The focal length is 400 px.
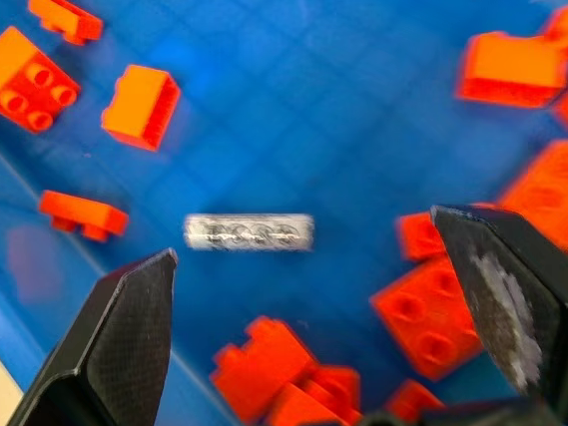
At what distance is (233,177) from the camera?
16.2cm

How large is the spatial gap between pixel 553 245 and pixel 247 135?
0.398ft

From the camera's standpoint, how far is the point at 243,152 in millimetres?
164

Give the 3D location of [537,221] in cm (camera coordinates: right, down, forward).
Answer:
(8.2, 0.3, 12.9)

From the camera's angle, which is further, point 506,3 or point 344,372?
point 506,3

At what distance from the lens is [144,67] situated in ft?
0.587

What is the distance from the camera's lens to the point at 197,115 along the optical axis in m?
0.170

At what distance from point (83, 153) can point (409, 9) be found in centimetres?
15.6

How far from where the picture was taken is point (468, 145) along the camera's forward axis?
15.7 cm

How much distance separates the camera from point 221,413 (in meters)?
0.136

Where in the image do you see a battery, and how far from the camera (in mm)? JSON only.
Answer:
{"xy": [249, 233], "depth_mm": 142}

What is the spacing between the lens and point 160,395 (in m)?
0.081

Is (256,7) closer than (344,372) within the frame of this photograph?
No

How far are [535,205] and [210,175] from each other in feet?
0.387

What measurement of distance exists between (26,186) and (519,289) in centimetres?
18.0

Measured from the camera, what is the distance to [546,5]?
163mm

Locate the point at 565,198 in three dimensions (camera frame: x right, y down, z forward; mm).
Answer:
(91, -5, 130)
